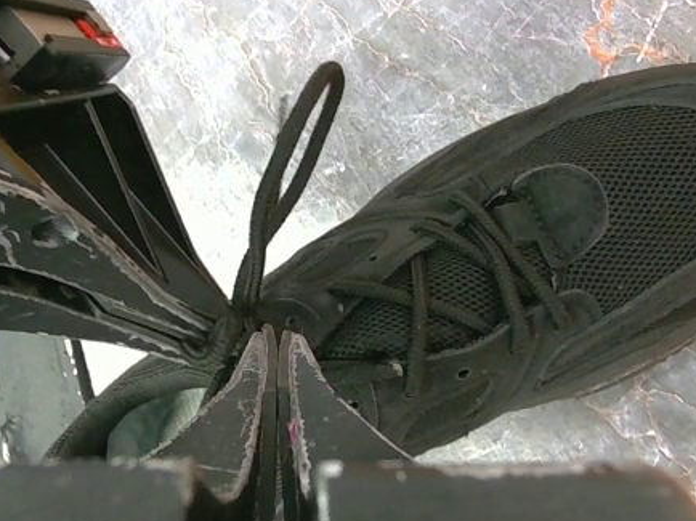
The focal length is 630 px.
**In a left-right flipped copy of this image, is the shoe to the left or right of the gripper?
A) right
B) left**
B

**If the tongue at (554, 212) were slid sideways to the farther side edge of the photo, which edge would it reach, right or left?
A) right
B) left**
B

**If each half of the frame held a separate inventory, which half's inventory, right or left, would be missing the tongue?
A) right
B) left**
B

